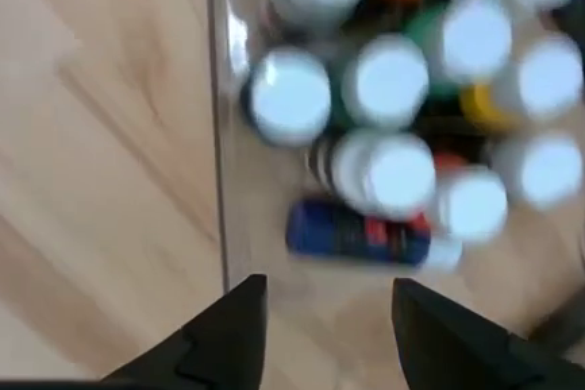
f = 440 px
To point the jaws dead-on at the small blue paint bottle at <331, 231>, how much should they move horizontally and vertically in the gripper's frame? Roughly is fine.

Move the gripper 1 cm right and 3 cm down.

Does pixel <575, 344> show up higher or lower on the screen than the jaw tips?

In the frame, pixel <575, 344> appears lower than the jaw tips.

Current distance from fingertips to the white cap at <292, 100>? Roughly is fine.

Looks like 7 cm.

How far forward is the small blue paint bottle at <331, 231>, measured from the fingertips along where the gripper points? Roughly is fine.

Still 13 cm.

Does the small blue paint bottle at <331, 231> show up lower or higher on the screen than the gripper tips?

In the photo, the small blue paint bottle at <331, 231> appears higher than the gripper tips.

